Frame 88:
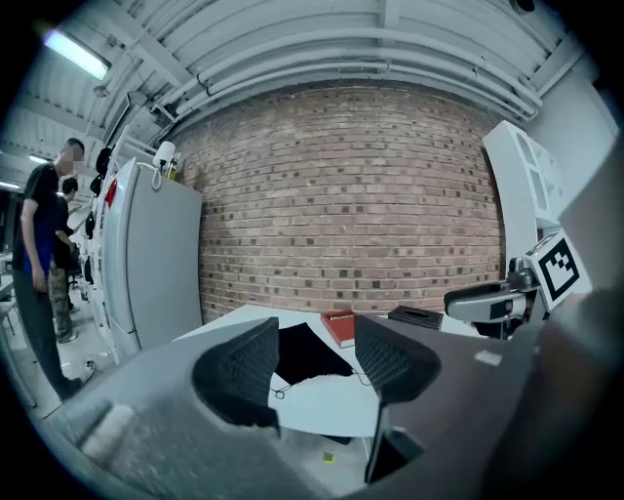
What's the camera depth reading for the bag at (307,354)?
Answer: Somewhere near 42.4 centimetres.
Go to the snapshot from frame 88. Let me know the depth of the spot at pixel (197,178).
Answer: Looks like 98.5 centimetres.
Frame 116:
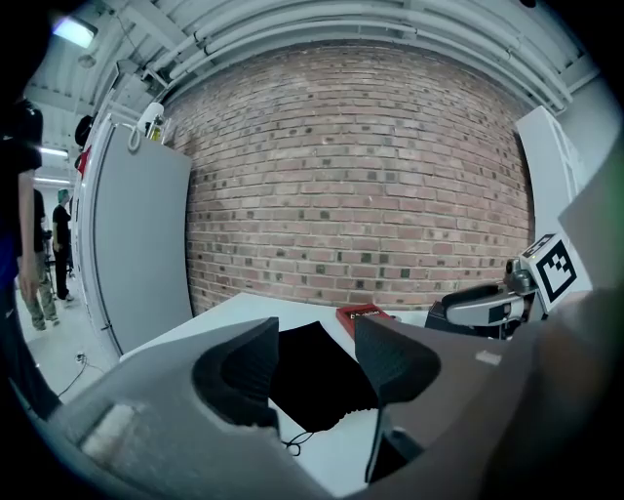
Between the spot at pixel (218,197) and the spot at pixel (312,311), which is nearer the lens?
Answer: That's the spot at pixel (312,311).
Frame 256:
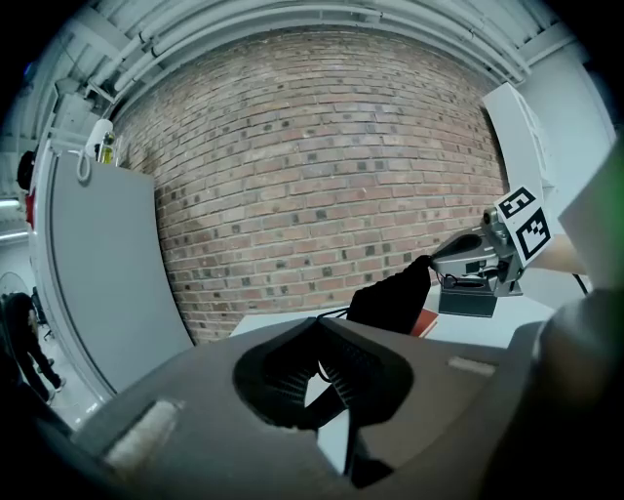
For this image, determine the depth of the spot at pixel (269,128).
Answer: Its depth is about 51.0 centimetres.
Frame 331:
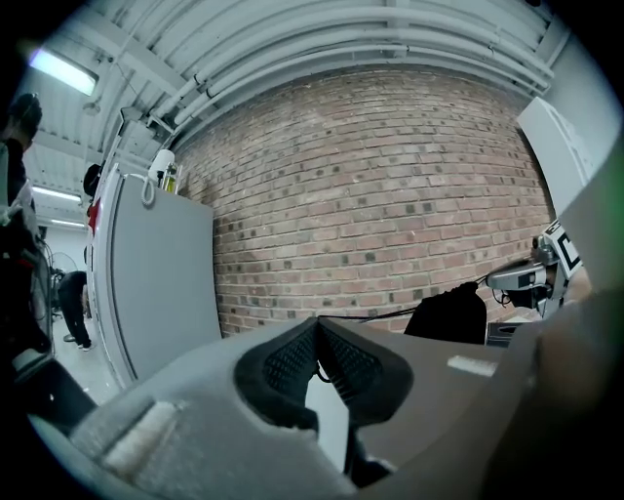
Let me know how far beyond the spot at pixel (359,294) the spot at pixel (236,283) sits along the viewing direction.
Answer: Around 16.4 centimetres, I think.
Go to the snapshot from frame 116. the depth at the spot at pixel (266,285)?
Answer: I'd estimate 68.7 centimetres.
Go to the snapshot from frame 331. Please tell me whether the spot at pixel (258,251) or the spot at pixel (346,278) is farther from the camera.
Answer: The spot at pixel (258,251) is the farther one.
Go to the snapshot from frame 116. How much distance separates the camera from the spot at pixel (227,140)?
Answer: 66.4 centimetres, roughly.
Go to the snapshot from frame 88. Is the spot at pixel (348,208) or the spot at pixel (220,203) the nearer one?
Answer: It looks like the spot at pixel (348,208) is nearer.
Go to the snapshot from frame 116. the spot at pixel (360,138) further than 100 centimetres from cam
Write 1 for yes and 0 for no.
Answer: 0
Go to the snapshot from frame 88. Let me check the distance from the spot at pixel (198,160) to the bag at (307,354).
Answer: Close to 161.1 centimetres.
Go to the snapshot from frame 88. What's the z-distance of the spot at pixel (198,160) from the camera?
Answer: Approximately 99.6 centimetres.
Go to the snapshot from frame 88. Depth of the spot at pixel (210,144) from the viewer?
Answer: Close to 98.0 centimetres.
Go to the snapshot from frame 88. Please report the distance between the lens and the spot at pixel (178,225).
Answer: Around 70.7 centimetres.
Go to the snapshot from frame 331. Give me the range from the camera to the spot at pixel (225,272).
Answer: Roughly 76.0 centimetres.
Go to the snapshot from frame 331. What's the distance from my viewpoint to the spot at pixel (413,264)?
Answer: 51.9 centimetres from the camera.
